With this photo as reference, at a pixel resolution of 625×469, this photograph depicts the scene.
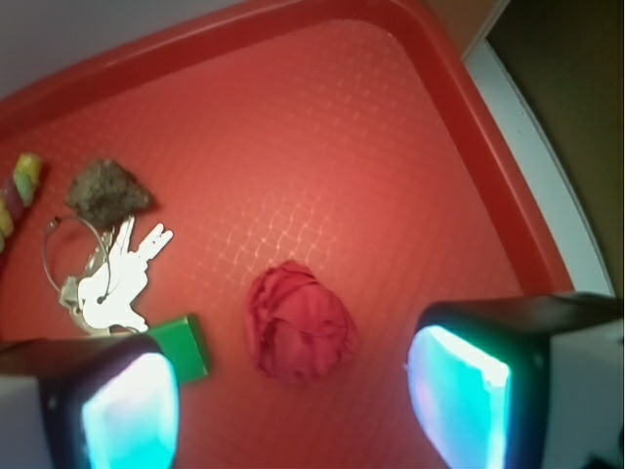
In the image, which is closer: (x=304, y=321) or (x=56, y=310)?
(x=304, y=321)

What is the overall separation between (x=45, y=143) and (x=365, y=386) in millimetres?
233

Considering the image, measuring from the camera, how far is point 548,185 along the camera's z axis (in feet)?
0.598

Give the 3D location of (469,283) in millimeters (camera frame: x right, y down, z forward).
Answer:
(90, 23, 165)

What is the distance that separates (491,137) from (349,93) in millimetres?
82

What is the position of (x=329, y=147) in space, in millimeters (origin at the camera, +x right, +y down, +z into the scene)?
(18, -51, 180)

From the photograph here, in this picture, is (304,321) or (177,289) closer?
(304,321)

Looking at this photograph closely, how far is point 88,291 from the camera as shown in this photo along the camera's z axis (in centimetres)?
16.2

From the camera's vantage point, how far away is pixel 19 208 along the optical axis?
16.9 centimetres

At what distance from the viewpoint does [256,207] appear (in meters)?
0.174

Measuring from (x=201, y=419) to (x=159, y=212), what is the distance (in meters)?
0.110

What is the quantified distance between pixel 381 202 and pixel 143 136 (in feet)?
0.465

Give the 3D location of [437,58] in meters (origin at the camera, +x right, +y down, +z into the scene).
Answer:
(0.080, -0.103, 0.176)

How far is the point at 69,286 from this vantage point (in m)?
0.166

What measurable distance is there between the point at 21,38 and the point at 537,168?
12.25 inches

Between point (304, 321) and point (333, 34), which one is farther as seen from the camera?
point (333, 34)

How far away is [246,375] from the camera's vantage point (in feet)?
0.522

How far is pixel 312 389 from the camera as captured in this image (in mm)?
158

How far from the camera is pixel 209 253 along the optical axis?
17.0 centimetres

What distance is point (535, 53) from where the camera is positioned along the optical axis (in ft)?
0.558

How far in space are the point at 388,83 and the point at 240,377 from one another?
18.3cm
